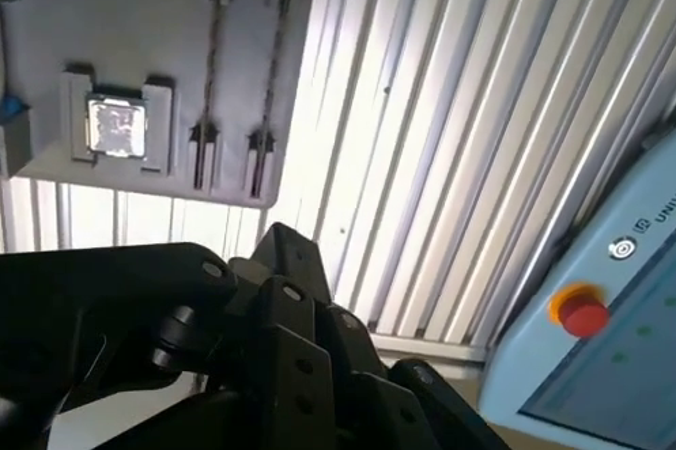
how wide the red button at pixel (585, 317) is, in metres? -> 0.027 m.
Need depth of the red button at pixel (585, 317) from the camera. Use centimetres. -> 35.4 cm.
